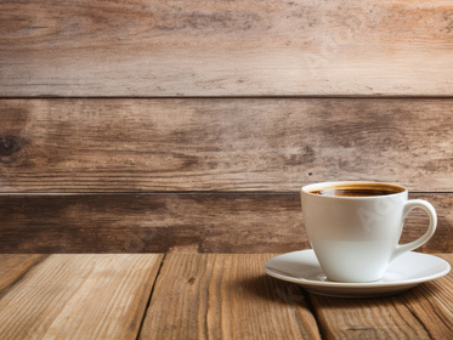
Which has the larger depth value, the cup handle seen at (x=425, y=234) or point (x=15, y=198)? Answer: point (x=15, y=198)
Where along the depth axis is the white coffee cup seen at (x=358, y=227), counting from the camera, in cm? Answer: 65.1 cm
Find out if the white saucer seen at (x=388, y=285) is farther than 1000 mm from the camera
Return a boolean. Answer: false
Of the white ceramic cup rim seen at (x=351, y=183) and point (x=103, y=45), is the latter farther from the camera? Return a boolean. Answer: true
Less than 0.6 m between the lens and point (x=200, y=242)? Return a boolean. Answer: false
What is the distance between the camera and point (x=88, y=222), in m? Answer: 1.057 m
